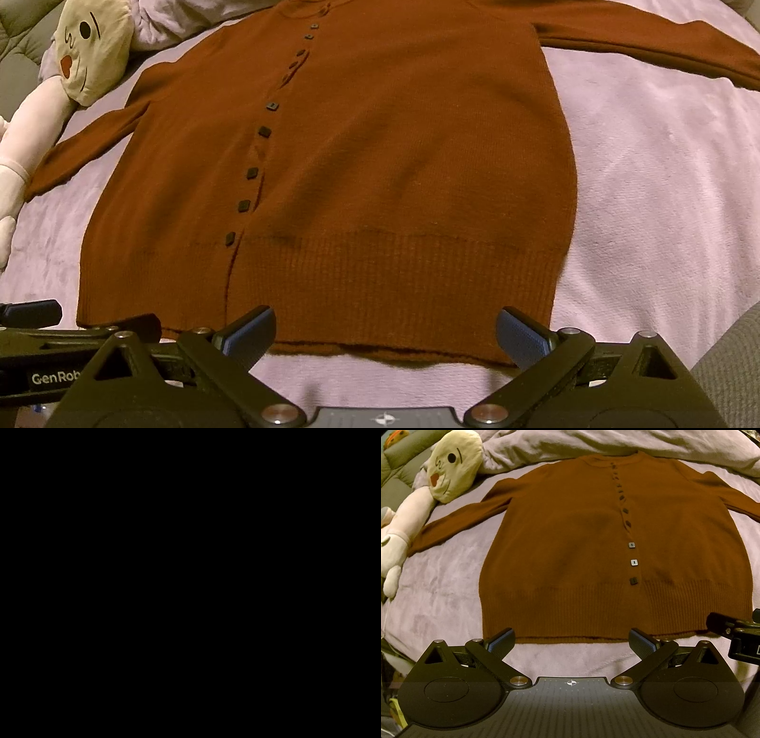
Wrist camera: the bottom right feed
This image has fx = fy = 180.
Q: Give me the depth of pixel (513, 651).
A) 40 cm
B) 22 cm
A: B) 22 cm
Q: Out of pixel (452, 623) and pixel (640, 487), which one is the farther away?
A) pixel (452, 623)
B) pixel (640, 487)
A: B) pixel (640, 487)
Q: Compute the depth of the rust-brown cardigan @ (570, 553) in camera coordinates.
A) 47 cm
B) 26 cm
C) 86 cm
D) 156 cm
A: B) 26 cm
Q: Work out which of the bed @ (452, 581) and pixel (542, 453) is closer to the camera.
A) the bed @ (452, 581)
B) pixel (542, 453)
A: A) the bed @ (452, 581)
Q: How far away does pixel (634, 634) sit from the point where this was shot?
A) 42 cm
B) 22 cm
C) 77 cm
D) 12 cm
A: D) 12 cm
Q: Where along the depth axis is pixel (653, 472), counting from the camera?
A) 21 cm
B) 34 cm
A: B) 34 cm
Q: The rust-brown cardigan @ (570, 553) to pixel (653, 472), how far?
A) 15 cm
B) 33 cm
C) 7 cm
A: B) 33 cm
